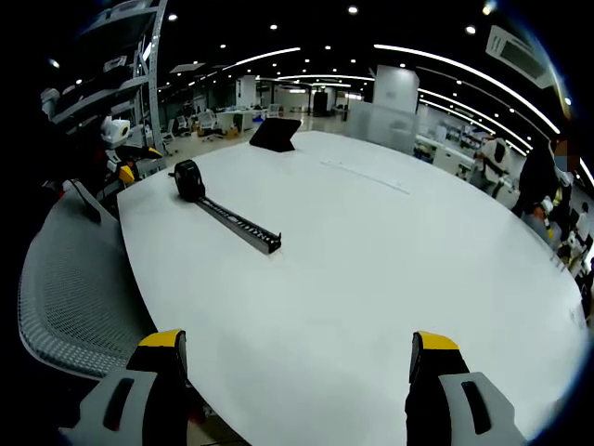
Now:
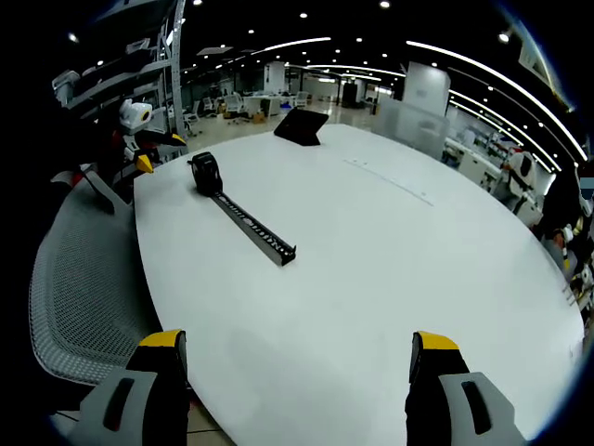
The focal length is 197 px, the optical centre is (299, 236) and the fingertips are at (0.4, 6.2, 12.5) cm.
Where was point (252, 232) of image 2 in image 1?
[238, 228]
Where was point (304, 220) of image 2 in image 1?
[287, 214]
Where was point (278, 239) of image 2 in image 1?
[263, 230]
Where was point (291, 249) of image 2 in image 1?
[277, 237]
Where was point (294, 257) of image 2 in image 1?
[280, 245]
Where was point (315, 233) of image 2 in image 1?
[298, 228]
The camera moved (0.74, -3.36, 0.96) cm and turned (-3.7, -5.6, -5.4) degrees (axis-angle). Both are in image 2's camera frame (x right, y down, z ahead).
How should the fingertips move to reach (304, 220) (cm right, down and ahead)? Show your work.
Match in image 1: (287, 214)
Lens distortion: small
Corrected for the turn = (287, 214) rotated by (3.7, 5.6, 5.4) degrees = (309, 201)
Parallax in y = 201 - 220 = -19 px
Pixels from centre = 201 - 236 = -35 px
Depth = (focal length * move down - pixels from centre * move ahead) / parallax = (197 * (-3.36) - (-35) * 0.96) / (-19) = (-661.92 - (-33.6)) / (-19) = -628.32 / (-19) = 33.1 cm
Right of the camera = (x - centre x) * depth / focal length = (304 - 299) * 33.1 / 197 = 0.8 cm
Down from the camera = (y - centre y) * depth / focal length = (220 - 236) * 33.1 / 197 = -2.7 cm
From the fingertips = (right, down, depth) - fingertips = (0.8, -2.7, 33.1) - (0.4, 6.2, 12.5) = (0.4, -8.9, 20.6) cm
If I closed now, would that point be between the fingertips? no
